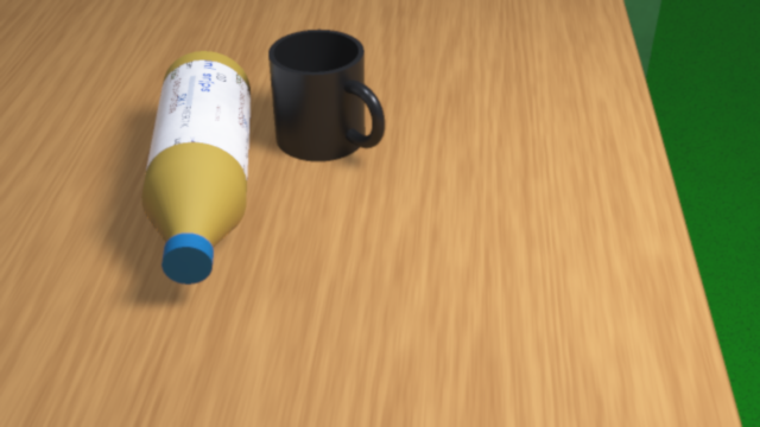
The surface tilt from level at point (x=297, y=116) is 90°.
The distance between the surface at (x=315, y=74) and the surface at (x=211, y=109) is 0.077 metres.
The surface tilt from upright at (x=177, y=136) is 74°.
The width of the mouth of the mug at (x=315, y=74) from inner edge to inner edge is 0.063 metres.
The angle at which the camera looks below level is 38°.
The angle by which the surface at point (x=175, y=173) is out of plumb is 60°.
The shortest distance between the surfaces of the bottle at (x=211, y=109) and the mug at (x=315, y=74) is 0.017 metres.
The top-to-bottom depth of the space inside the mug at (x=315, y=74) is 0.067 metres.
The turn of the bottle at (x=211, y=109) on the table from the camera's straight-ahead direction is 5°.
